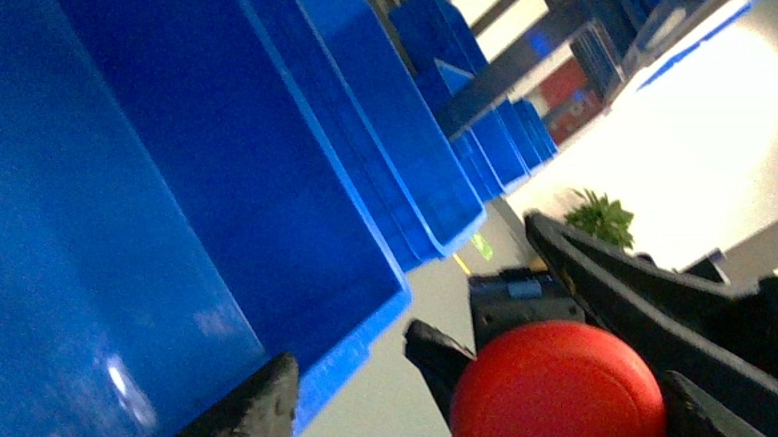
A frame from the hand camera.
**In this picture, the red cap @ (558, 424) is left of the gripper or right?**
Compared with the jaws, the red cap @ (558, 424) is off to the right.

